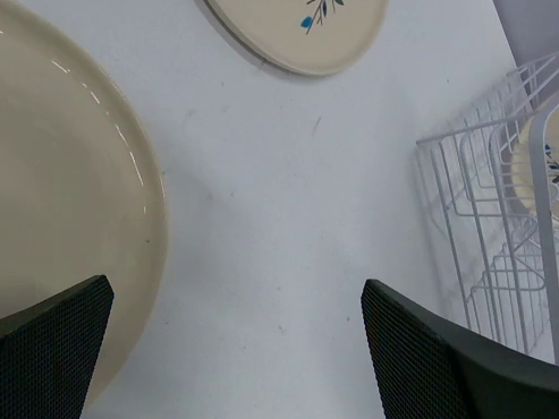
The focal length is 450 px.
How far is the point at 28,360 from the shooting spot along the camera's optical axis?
9.2cm

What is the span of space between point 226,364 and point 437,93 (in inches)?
12.96

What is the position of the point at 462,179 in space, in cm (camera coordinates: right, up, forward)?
(19.5, 3.2, 49.0)

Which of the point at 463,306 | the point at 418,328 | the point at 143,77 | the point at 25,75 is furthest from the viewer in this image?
the point at 463,306

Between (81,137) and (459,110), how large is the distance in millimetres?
397

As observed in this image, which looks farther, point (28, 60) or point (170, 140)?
point (170, 140)

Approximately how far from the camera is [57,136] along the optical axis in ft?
0.66

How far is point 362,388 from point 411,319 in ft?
1.01

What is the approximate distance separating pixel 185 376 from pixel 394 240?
0.23 m

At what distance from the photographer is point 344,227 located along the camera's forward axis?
1.169 ft

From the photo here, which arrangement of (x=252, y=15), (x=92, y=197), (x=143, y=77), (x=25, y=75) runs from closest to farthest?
(x=25, y=75) → (x=92, y=197) → (x=143, y=77) → (x=252, y=15)

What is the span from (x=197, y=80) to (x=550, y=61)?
1.685 ft

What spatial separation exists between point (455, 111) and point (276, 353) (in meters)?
0.32

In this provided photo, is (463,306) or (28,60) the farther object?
(463,306)

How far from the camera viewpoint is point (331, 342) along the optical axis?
35.2cm

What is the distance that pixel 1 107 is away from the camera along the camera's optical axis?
0.19m

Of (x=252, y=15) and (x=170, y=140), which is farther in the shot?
(x=252, y=15)

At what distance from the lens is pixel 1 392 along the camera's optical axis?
82 millimetres

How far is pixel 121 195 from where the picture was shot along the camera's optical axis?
22.4cm

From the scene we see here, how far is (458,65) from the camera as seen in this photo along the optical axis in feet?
1.56

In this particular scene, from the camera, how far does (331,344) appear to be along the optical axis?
352 millimetres

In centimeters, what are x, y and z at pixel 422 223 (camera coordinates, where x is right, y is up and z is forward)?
(13.8, -1.4, 43.9)

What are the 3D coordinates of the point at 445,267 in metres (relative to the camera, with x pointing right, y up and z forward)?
(0.173, -0.062, 0.473)
